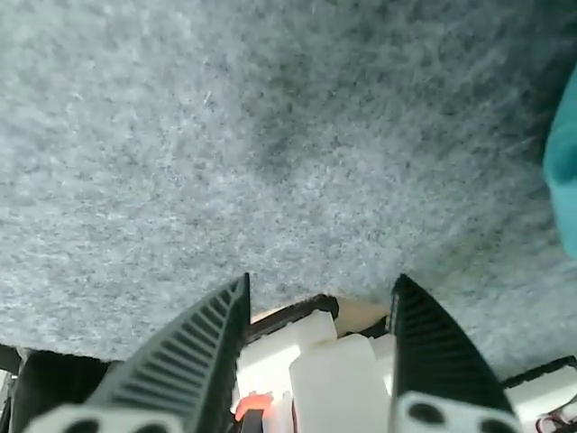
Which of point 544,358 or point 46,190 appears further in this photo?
point 544,358

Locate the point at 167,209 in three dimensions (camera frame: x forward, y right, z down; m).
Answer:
(0.152, -0.045, -0.003)

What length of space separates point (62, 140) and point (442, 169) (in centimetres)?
13.5

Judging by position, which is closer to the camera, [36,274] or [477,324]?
[36,274]

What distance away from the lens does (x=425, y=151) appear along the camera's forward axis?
0.498 feet

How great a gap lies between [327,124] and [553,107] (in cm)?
8.5

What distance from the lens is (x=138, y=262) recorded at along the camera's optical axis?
0.549ft

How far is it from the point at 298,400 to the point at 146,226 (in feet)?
0.352

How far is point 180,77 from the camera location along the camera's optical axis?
121 mm

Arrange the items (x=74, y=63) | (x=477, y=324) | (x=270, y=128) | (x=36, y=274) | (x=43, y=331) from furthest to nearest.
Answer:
1. (x=477, y=324)
2. (x=43, y=331)
3. (x=36, y=274)
4. (x=270, y=128)
5. (x=74, y=63)

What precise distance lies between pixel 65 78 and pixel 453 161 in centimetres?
13.5

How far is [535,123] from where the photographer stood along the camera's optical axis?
153mm

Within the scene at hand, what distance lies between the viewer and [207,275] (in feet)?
0.588

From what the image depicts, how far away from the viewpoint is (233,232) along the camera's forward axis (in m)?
0.164

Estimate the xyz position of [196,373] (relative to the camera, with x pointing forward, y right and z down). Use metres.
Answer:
(0.086, -0.019, 0.033)

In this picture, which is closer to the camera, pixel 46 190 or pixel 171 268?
pixel 46 190

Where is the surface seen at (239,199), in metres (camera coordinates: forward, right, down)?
(0.154, -0.018, -0.007)

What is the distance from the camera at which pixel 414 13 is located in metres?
0.120

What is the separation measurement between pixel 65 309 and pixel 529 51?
0.675ft

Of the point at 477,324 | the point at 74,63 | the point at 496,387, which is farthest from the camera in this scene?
the point at 477,324

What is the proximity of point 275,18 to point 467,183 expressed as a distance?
0.102 m

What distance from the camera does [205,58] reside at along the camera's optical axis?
4.66 inches

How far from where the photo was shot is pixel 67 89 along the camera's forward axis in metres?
0.118
